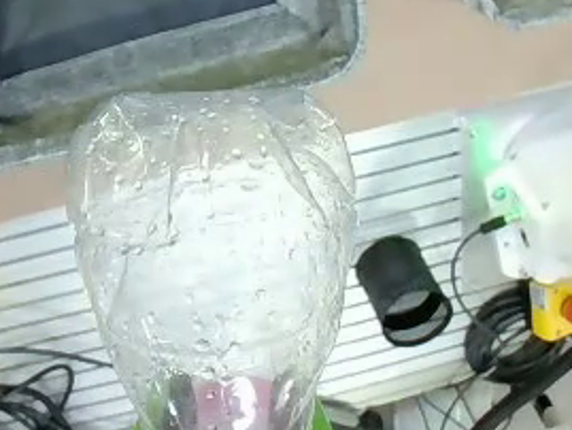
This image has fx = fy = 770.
- Determine whether the bottle at 215,275 or the surface at 379,88 is closer to the camera.
- In the comparison between the bottle at 215,275 and the surface at 379,88, the closer to the camera is the bottle at 215,275.
- The surface at 398,360 farther than the surface at 451,94 by?
- The additional distance from the camera to the surface at 398,360, beyond the surface at 451,94, is 38.6 cm.
- Which of the surface at 570,256 and the surface at 519,22 is at the greater distance from the camera?
- From the camera's viewpoint, the farther of the surface at 570,256 and the surface at 519,22 is the surface at 570,256.
- In three-dimensional space, how far apart are the bottle at 215,275 and the surface at 570,256?
- Measured point to point, the bottle at 215,275 and the surface at 570,256 are 73.0 cm apart.
- What's the distance from my viewpoint to the surface at 375,171?
- Looking through the camera, the surface at 375,171 is about 82.4 cm away.
